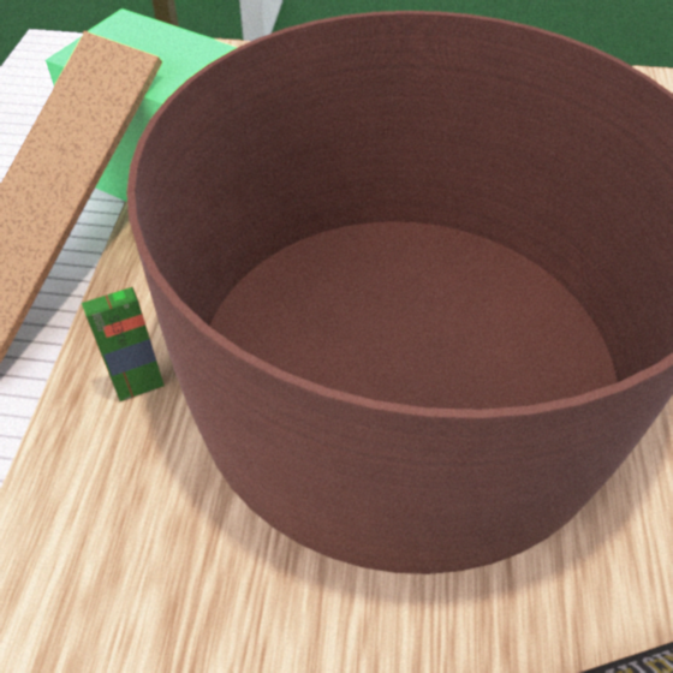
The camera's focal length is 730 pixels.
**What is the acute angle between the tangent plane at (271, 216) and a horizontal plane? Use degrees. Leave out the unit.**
86

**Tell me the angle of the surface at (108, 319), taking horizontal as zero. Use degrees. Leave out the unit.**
90

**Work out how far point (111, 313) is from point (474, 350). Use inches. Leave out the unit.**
6.5

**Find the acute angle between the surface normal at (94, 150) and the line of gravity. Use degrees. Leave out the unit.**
29

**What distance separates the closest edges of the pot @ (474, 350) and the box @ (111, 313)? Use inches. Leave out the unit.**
0.4

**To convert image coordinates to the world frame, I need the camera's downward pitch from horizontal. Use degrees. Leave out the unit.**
51

